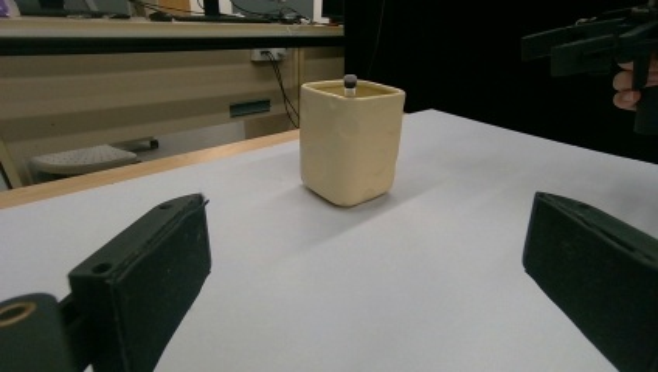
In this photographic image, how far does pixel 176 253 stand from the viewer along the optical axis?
2.97 inches

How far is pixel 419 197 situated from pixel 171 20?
1319 mm

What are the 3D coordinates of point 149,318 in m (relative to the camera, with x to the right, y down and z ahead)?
(-0.036, 0.026, 0.066)

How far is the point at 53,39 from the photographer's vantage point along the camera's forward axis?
812mm

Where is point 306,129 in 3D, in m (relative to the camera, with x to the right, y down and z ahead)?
(-0.022, -0.055, 0.327)

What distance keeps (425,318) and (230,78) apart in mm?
1453

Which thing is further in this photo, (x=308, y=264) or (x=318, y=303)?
(x=308, y=264)

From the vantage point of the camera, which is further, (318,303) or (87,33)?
(87,33)

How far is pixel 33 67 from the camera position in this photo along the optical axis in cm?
103.5

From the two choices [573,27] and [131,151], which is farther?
[131,151]

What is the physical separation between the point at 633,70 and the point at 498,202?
0.156 meters

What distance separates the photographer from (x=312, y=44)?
1.420 meters

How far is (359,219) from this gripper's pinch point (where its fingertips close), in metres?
0.207

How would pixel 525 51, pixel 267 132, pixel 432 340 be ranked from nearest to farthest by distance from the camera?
pixel 432 340
pixel 525 51
pixel 267 132

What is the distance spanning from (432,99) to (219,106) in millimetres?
898

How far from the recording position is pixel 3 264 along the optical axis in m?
0.242

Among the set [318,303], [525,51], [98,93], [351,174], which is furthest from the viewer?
[98,93]

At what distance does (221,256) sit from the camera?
0.857ft

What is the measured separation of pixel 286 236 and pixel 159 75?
1.254 metres

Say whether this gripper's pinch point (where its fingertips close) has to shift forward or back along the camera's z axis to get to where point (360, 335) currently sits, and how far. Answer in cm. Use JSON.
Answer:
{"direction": "forward", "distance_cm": 8.8}

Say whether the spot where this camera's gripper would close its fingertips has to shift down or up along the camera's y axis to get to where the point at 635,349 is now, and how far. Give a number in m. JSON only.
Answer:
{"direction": "down", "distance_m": 0.022}

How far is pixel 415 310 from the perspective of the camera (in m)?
0.220

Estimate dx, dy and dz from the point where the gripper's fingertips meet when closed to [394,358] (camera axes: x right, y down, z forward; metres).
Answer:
(0.027, 0.090, 0.075)

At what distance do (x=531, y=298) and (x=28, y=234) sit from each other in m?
0.392

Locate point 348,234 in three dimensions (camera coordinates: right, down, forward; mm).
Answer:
(17, 42, 295)

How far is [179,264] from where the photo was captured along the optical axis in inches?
3.04

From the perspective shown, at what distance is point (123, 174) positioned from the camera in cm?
42.5
